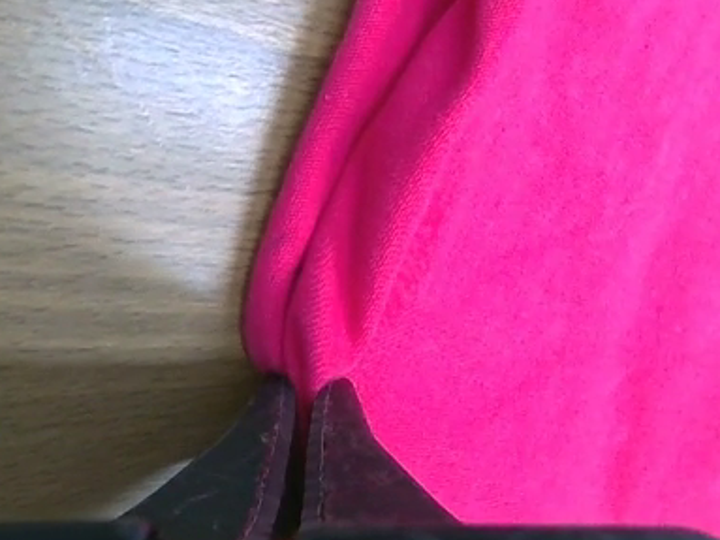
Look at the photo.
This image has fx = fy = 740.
How far into the scene is the spot at 6,40, counting from the camera?
The depth is 105mm.
Which is closer: the spot at 472,224, the spot at 630,128?
Should be the spot at 472,224.
Depth to the spot at 625,209, please.
Around 189mm.
With the spot at 399,508 as zero, what's the depth of the spot at 576,347?
That's about 110mm.
